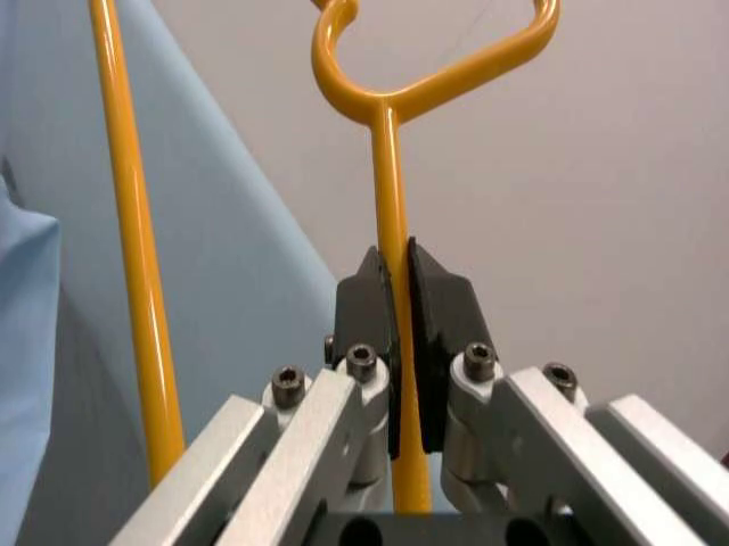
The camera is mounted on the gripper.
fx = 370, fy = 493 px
What is the distance between the camera and the surface at column 304, row 82?
About 79.1 cm.
What's the distance to the surface at column 402, row 242 from the camera position?
The surface at column 402, row 242 sits about 13.3 cm away.
From where this photo was taken, how far away is the surface at column 404, row 279?
About 13.2 cm from the camera.
how far away is the surface at column 404, row 279 from the surface at column 304, row 82
approx 74.2 cm
